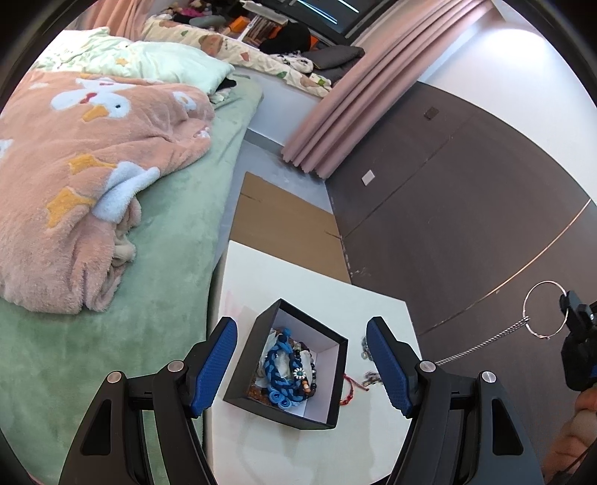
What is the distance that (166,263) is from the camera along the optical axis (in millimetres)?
247

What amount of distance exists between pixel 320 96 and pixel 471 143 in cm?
103.0

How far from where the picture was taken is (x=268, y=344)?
0.240 meters

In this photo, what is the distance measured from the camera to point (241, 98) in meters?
0.779

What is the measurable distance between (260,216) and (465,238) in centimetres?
94.4

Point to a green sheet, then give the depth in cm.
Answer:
(168, 254), 25.6 cm

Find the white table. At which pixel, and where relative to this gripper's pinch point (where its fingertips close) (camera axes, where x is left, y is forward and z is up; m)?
[269, 272], offset (0.046, 0.207, 0.015)

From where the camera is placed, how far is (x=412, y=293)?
0.881 metres

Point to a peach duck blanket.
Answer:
[75,168]

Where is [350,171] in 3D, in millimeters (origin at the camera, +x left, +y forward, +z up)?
(-368, 1576, 651)

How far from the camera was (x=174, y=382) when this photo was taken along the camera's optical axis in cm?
6.3

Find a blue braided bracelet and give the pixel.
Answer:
(278, 368)

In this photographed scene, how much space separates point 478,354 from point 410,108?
1484mm

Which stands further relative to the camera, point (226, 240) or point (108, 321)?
point (226, 240)

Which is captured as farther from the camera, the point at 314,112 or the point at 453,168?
the point at 314,112

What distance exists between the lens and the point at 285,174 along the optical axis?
5.073ft

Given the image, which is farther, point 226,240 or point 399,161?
point 399,161

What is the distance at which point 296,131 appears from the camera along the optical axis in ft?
4.746

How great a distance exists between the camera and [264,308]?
296mm

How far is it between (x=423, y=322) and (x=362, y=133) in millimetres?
1315

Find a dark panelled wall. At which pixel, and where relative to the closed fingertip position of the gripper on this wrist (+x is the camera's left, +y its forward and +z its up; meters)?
[466,209], offset (-0.689, 0.622, 0.242)

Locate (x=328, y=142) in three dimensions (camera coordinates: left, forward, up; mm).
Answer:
(-193, 1447, 814)
